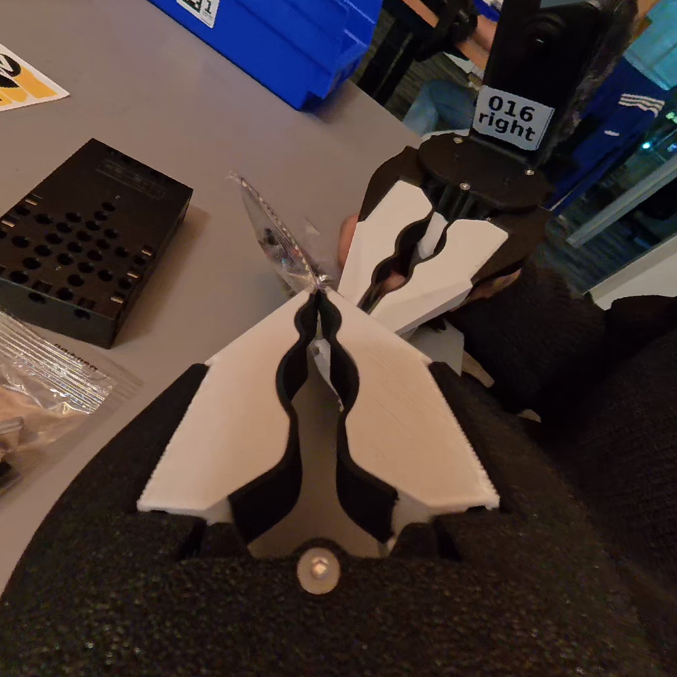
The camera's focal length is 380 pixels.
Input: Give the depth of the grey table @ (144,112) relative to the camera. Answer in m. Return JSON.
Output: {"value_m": 0.268}
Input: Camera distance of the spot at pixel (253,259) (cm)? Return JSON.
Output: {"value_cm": 24.8}
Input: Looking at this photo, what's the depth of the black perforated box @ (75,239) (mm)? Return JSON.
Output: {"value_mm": 159}
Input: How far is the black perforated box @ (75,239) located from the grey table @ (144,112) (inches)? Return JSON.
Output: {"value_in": 6.6}
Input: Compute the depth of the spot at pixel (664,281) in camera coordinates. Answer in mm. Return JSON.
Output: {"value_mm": 2613}
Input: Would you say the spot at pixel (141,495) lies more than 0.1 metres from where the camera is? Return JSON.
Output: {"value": false}
